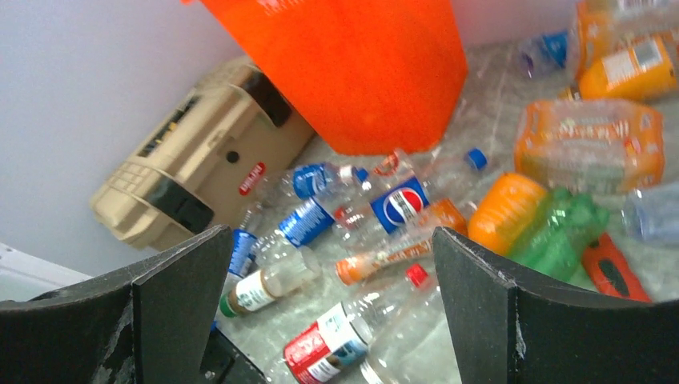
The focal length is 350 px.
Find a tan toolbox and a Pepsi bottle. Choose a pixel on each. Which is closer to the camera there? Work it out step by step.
Tan toolbox: pixel (234, 134), depth ~ 62.9 cm
Pepsi bottle: pixel (375, 218), depth ~ 48.1 cm
Depths: 48.1 < 62.9
Closer to the camera: Pepsi bottle
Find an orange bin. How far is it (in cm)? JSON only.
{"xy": [361, 60], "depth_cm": 46.3}
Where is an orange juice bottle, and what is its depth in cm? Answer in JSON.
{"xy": [588, 148], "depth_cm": 38.9}
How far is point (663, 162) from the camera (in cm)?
34.7
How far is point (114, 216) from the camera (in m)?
0.547
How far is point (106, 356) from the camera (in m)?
0.072
